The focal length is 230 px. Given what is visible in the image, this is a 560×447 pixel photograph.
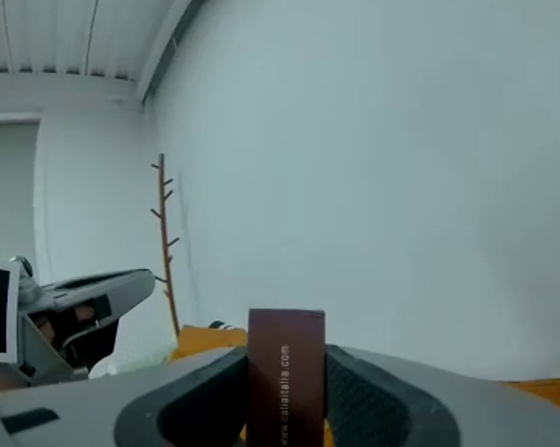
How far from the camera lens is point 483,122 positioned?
0.361m

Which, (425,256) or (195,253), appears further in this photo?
(195,253)

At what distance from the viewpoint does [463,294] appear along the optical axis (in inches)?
16.20

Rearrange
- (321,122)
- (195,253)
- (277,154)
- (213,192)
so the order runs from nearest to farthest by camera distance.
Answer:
(321,122)
(277,154)
(213,192)
(195,253)

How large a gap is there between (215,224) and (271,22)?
994 mm

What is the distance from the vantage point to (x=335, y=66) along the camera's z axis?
0.612 metres

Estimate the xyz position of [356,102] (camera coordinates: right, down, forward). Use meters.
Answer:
(0.208, -0.333, 0.576)

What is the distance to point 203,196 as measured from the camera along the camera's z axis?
1.308 m

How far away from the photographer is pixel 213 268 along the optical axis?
1272 millimetres

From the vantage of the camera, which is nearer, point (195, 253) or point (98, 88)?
point (195, 253)

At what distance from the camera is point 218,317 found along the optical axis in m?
1.304

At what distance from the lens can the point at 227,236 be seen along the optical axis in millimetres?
1129

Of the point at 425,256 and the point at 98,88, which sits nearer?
the point at 425,256

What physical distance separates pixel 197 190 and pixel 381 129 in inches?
44.43

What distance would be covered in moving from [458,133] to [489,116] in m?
0.074

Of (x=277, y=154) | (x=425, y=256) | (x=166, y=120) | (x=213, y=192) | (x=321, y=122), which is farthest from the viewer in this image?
(x=166, y=120)

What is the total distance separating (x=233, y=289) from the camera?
1130mm

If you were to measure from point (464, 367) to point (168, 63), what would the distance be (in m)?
2.764

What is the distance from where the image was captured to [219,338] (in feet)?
3.060

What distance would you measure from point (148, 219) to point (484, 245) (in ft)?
7.870

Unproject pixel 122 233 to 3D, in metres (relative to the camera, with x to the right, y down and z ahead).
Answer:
(-1.452, 0.081, 1.902)

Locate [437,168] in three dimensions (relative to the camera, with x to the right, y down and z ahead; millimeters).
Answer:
(347, -126, 445)

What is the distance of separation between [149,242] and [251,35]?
1.905m
